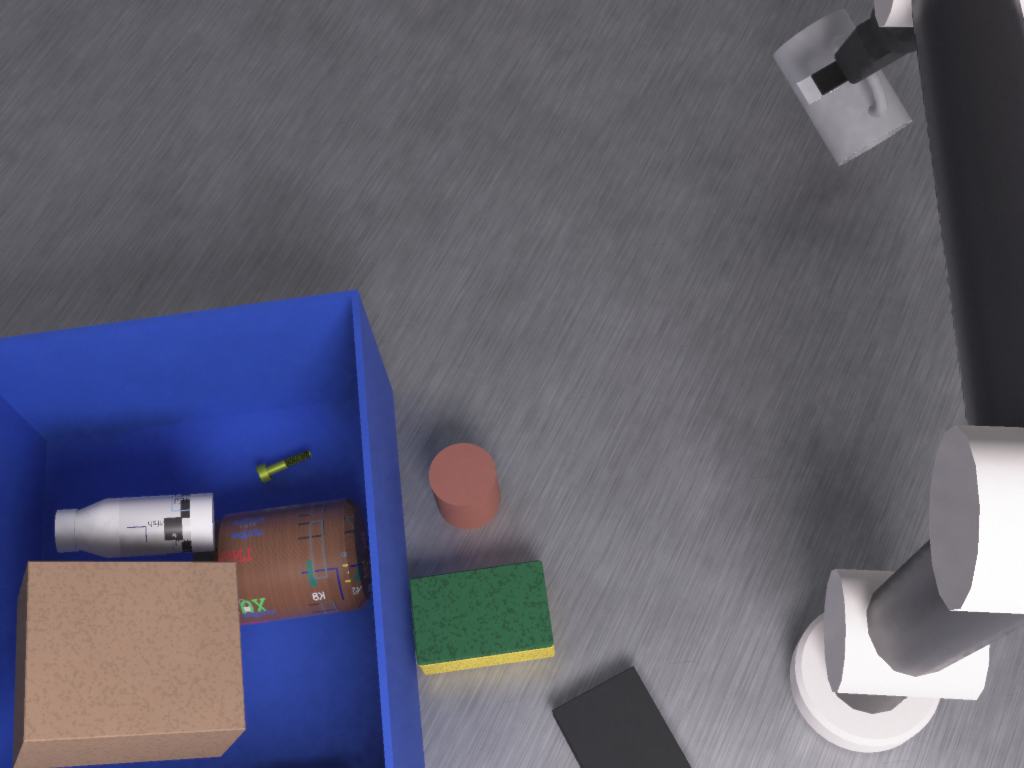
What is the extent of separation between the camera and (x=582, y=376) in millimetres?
1038

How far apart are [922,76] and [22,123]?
866mm

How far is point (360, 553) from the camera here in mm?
921

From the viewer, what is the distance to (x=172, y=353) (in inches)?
36.68

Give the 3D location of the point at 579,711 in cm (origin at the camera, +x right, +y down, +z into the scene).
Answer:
(4.9, 23.9, 89.7)

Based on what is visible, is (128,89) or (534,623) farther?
(128,89)

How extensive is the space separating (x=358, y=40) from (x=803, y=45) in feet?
1.445

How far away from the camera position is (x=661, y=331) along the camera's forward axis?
1.052m

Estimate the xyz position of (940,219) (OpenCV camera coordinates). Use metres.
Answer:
(0.224, -0.086, 0.641)

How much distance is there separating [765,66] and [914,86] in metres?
0.139

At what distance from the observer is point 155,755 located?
0.814 m

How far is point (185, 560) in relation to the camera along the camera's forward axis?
985mm

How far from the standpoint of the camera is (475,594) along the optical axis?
3.026 feet

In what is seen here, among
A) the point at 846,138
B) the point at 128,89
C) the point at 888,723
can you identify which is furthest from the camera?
the point at 128,89

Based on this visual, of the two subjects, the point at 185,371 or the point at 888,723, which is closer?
the point at 888,723

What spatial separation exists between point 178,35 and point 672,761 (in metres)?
0.842

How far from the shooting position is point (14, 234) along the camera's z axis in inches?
44.78
